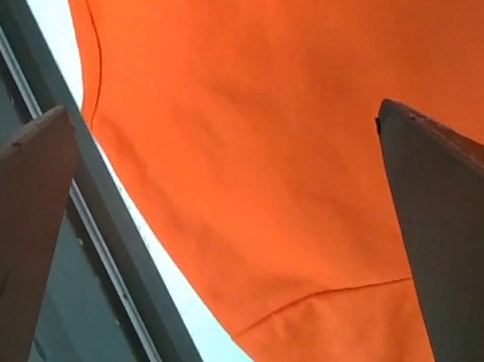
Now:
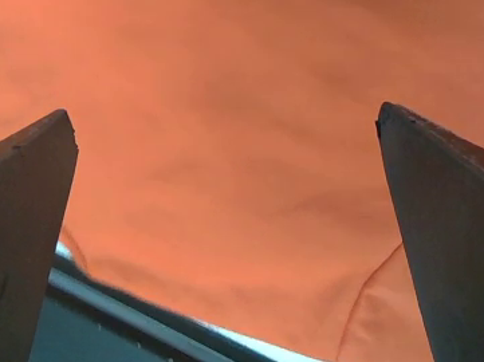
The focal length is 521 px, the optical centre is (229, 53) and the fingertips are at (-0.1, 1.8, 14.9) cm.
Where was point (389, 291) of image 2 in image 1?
[330, 310]
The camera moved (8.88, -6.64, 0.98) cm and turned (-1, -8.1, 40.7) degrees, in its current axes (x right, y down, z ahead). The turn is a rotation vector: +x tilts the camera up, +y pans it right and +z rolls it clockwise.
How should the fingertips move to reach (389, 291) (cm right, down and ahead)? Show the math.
In image 1: (330, 310)
Lens distortion: small
Without the rotation = (330, 310) rotated by (1, 8.1, -40.7) degrees = (553, 154)
Shift in x = 553 - 389 = 164 px
Pixels from centre = 553 - 229 = 324 px
Depth = (focal length * move right - pixels from centre * move ahead) / shift = (521 * 8.88 - 324 * 0.98) / 164 = (4626.48 - 317.52) / 164 = 4308.96 / 164 = 26.3 cm
Right of the camera ≈ 8.2 cm
Down from the camera ≈ 12.2 cm
From the fingertips = (right, down, depth) - fingertips = (8.2, 12.2, 26.3) - (-0.1, 1.8, 14.9) = (8.3, 10.4, 11.4) cm
If I closed now, would that point be between the fingertips? no
